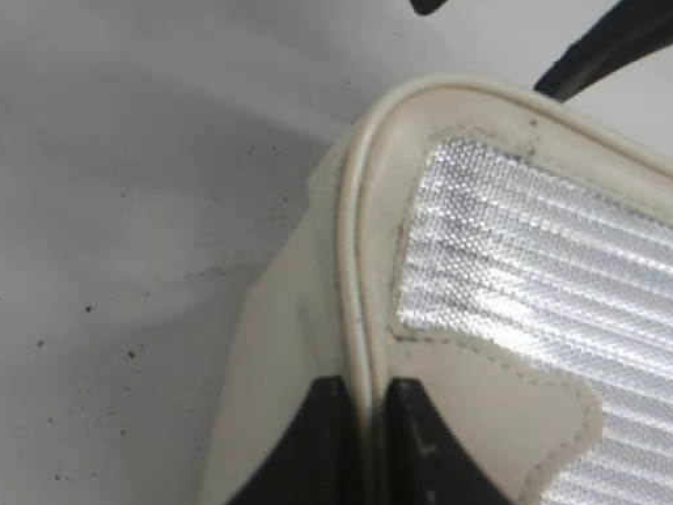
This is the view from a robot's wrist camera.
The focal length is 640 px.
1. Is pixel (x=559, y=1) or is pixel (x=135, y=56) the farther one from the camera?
pixel (x=559, y=1)
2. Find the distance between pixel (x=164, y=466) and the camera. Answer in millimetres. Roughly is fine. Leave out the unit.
224
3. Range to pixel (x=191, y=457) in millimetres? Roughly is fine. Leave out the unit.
226
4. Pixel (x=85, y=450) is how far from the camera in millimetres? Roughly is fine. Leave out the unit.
219
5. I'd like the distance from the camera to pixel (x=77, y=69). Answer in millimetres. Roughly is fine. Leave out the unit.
234
